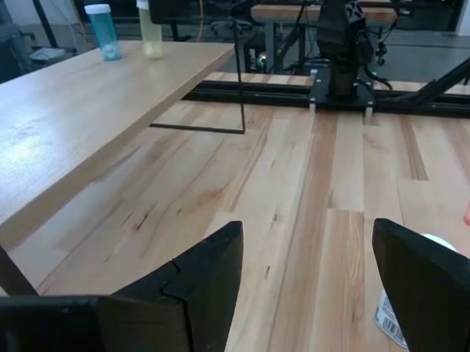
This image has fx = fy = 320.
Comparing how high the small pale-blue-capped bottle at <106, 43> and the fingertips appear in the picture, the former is higher.
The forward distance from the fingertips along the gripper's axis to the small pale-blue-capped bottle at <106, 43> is 334 mm.
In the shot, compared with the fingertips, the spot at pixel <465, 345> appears lower.
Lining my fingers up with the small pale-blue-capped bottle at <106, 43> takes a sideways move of 228 mm left.
